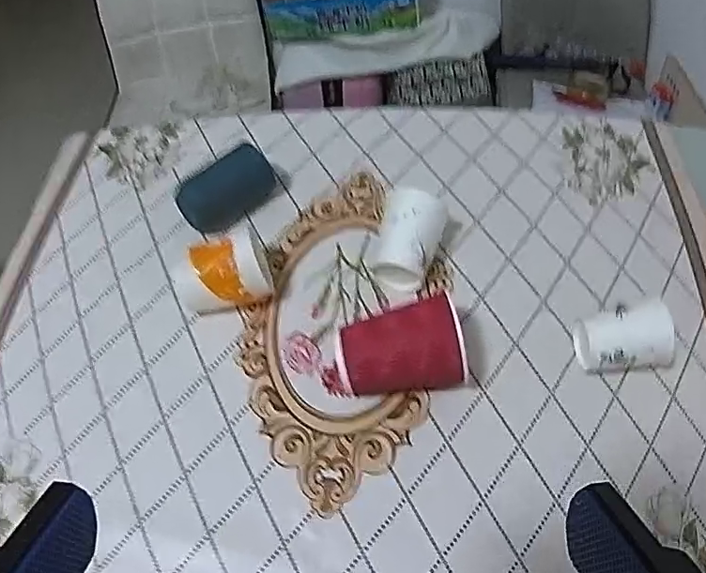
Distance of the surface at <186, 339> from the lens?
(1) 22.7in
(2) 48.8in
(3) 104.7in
1
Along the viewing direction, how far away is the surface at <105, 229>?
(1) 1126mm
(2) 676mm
2
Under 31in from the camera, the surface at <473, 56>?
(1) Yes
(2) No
2
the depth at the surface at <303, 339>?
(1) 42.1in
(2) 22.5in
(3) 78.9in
2
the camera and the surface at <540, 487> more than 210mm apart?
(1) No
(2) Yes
2
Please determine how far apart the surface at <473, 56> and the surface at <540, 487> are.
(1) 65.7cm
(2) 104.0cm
2
